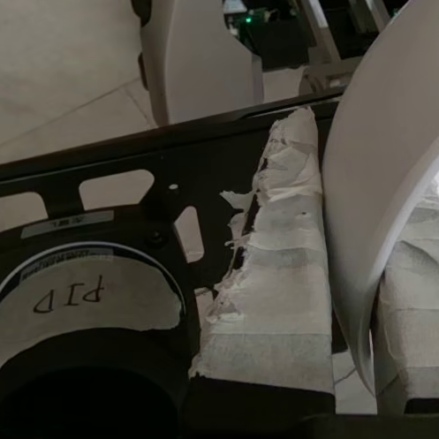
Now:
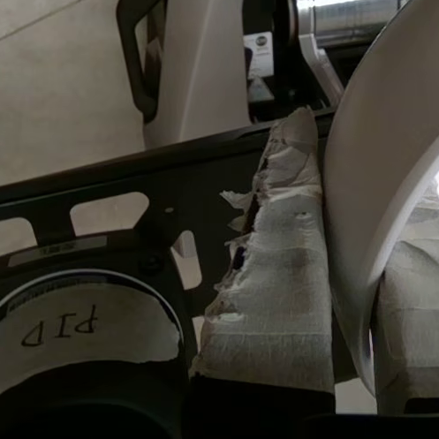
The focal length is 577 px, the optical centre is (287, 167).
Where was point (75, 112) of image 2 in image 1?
[26, 40]
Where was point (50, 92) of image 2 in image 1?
[3, 21]
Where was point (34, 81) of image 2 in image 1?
out of view
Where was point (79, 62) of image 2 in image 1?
out of view
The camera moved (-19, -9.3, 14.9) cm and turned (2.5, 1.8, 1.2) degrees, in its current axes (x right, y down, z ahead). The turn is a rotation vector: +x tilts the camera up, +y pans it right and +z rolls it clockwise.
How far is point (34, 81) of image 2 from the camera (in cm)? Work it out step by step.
In image 1: out of view, so can't triangulate
Depth by eye ≈ 86.9 cm
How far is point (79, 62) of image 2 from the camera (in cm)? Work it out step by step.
In image 1: out of view, so can't triangulate
Depth by eye ≈ 87.1 cm
